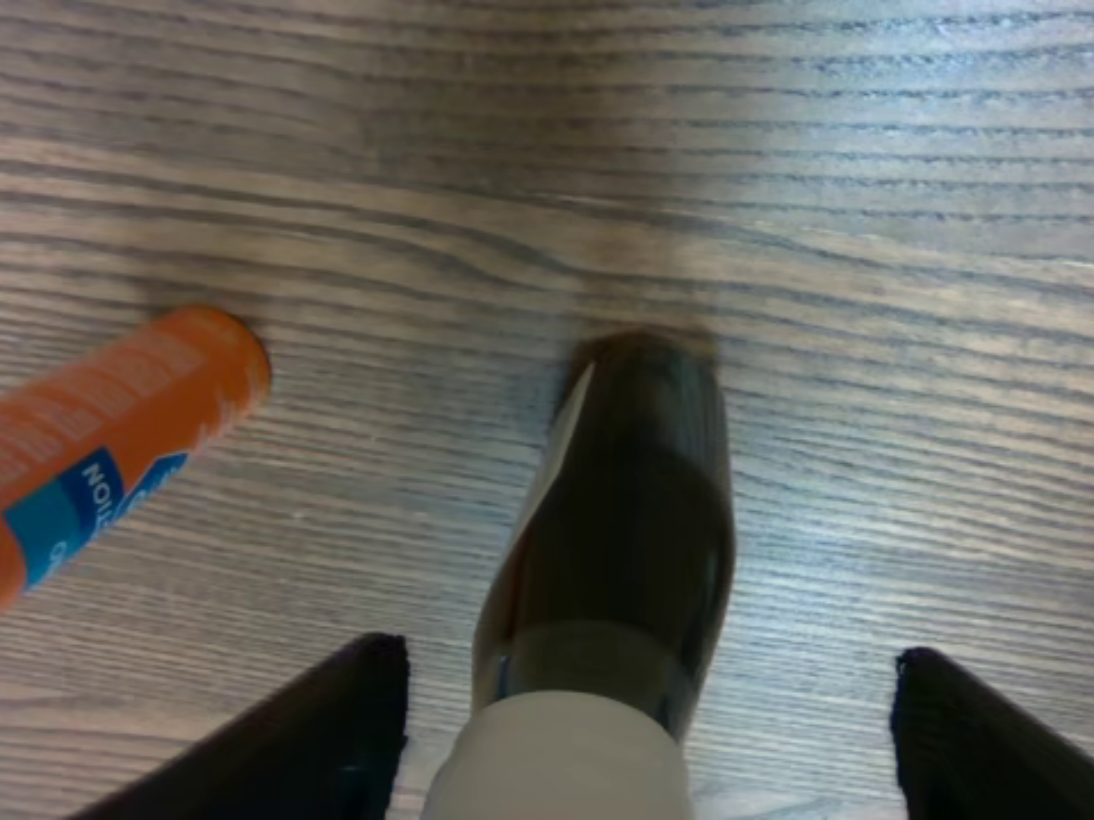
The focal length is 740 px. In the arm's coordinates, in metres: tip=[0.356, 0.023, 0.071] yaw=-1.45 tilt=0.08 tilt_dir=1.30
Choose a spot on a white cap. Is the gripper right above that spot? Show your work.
White cap: at (566, 755)
Spot straight below the gripper: (668, 417)
Offset right in the picture ~ -0.006 m
Offset up in the picture ~ 0.010 m, ignoring height (the point only appears below the landing spot because of the viewpoint)
Picture right, in the arm's axes = (cos(yaw), sin(yaw)) = (cos(-1.45), sin(-1.45)) = (0.121, -0.993)
Picture up, in the arm's axes = (-sin(yaw), cos(yaw)) = (0.993, 0.121)
Move = offset right * picture right + offset up * picture up = -0.006 * (0.121, -0.993) + 0.010 * (0.993, 0.121) = (0.009, 0.007) m
New position = tip + move = (0.356, 0.023) + (0.009, 0.007) = (0.365, 0.030) m
Distance to move = sqrt(0.009**2 + 0.007**2) = 0.011 m
Lined up (within 0.02 m)? 0.011 < 0.02, so yes
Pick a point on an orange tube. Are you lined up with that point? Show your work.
Orange tube: at (35, 468)
Spot straight below the gripper: (668, 417)
Offset right in the picture ~ -0.094 m
Offset up in the picture ~ 0.015 m, ignoring height (the point only appears below the landing spot because of the viewpoint)
Picture right, in the arm's axes = (cos(yaw), sin(yaw)) = (cos(-1.45), sin(-1.45)) = (0.121, -0.993)
Picture up, in the arm's axes = (-sin(yaw), cos(yaw)) = (0.993, 0.121)
Move = offset right * picture right + offset up * picture up = -0.094 * (0.121, -0.993) + 0.015 * (0.993, 0.121) = (0.004, 0.095) m
New position = tip + move = (0.356, 0.023) + (0.004, 0.095) = (0.360, 0.118) m
Distance to move = sqrt(0.004**2 + 0.095**2) = 0.095 m
Lined up (within 0.02 m)? 0.095 >= 0.02, so no
